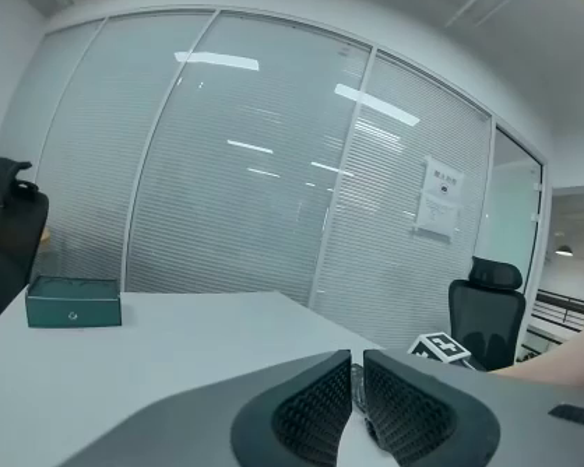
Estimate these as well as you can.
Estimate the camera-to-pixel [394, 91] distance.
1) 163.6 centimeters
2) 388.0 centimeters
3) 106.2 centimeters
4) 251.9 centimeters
3
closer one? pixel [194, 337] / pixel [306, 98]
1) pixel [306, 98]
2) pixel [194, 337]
2
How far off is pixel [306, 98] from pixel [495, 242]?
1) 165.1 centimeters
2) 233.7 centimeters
1
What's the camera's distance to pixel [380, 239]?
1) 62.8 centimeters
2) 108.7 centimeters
2
